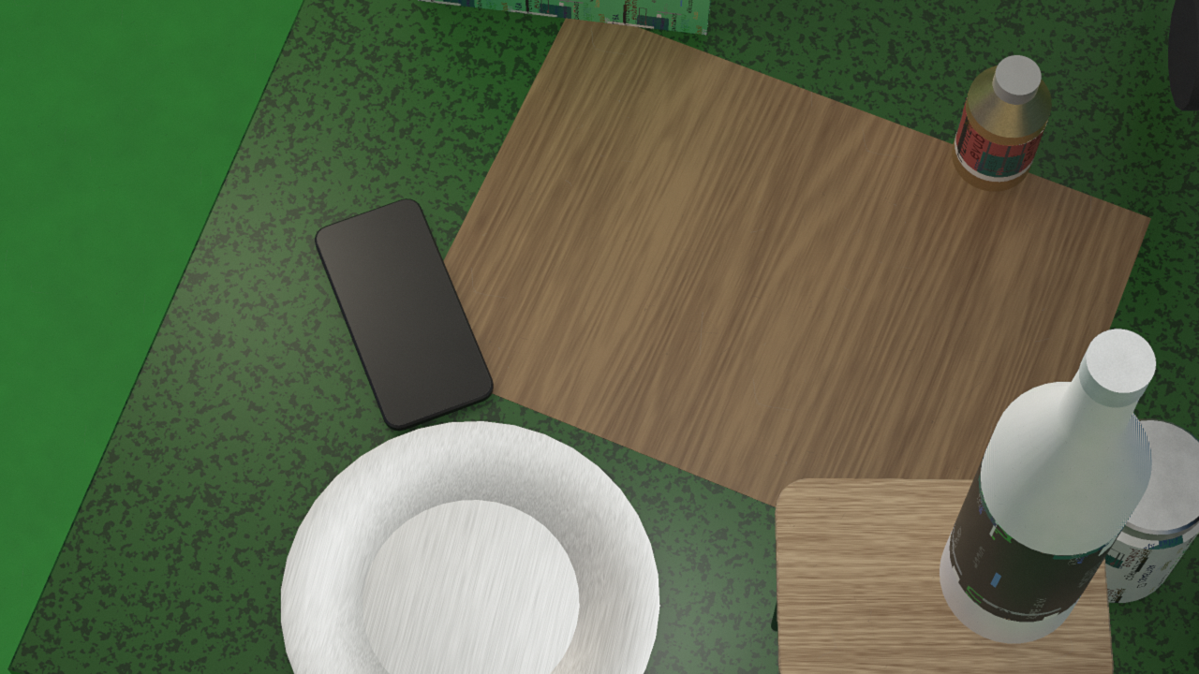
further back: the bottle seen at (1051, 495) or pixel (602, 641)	Pixel (602, 641)
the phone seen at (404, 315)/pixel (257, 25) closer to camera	The phone seen at (404, 315)
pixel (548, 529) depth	1.58 m
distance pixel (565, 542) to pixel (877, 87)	0.41 m
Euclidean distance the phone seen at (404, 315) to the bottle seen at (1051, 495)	0.62 m
